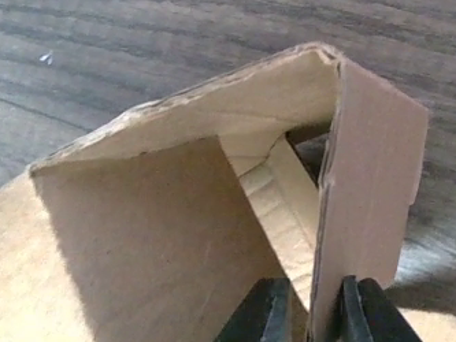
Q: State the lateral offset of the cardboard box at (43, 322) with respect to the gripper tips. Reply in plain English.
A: The left/right gap between the gripper fingers and the cardboard box at (43, 322) measures 43 mm to the left.
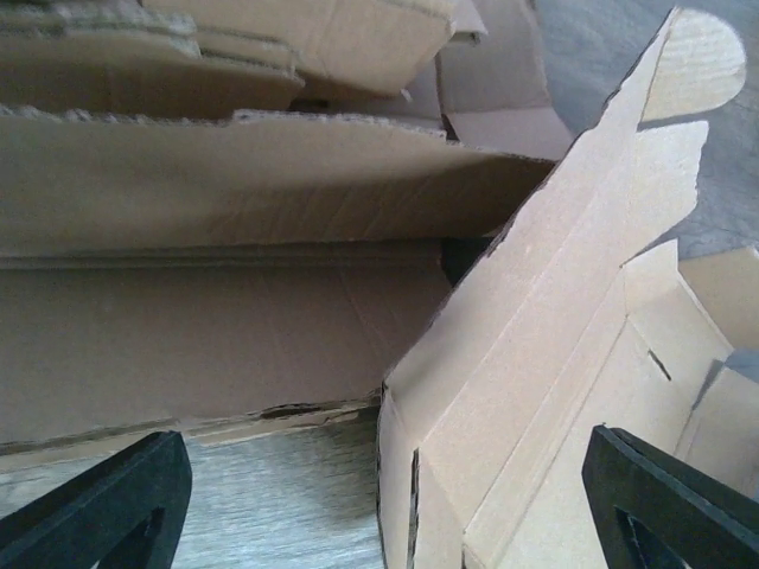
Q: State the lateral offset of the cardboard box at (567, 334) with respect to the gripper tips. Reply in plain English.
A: The left/right gap between the gripper fingers and the cardboard box at (567, 334) measures 88 mm to the right.
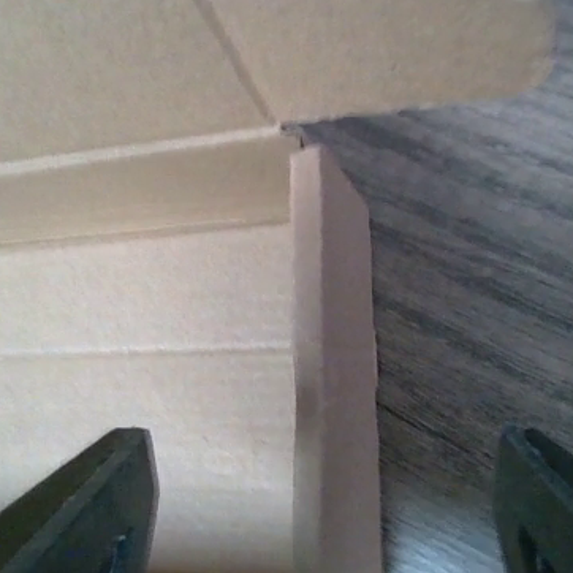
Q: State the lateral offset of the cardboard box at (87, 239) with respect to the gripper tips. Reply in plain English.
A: The left/right gap between the gripper fingers and the cardboard box at (87, 239) measures 68 mm to the left.
